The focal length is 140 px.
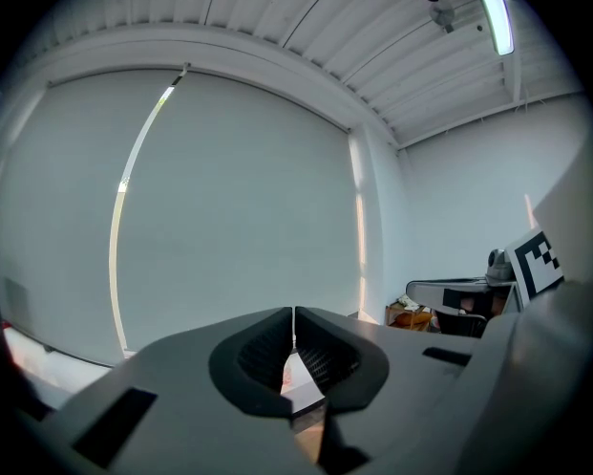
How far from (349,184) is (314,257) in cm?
89.4

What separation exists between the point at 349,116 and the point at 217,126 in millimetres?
1470

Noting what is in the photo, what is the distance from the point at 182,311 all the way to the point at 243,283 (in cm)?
38.2

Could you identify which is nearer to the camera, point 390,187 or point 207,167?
point 207,167

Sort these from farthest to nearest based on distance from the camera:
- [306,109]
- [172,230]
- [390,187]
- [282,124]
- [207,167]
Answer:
[390,187], [306,109], [282,124], [207,167], [172,230]

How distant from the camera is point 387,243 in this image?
130.0cm

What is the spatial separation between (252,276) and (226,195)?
51.8cm

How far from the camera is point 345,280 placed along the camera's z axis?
1269 mm

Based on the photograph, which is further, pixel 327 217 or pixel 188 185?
pixel 327 217

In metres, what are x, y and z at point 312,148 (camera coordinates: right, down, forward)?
(0.151, -0.818, 1.201)

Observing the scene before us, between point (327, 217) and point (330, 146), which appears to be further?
point (330, 146)

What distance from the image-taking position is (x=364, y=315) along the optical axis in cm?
132.8

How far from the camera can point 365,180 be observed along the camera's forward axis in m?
1.418

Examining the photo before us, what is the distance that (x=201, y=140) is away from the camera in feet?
2.339

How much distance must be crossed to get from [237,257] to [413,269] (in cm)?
224.0

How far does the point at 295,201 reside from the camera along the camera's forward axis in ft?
3.457

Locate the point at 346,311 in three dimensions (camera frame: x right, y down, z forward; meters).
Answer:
(0.476, 0.704, 1.256)

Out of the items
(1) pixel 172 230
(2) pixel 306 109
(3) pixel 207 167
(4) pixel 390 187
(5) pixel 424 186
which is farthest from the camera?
(5) pixel 424 186

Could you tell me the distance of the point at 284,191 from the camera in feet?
3.303

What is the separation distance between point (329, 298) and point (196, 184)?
1273 millimetres

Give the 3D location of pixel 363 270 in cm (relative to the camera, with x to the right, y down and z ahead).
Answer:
(69.1, 34.6, 139.7)

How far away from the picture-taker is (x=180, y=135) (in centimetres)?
64.3

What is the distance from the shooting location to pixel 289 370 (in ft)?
2.365
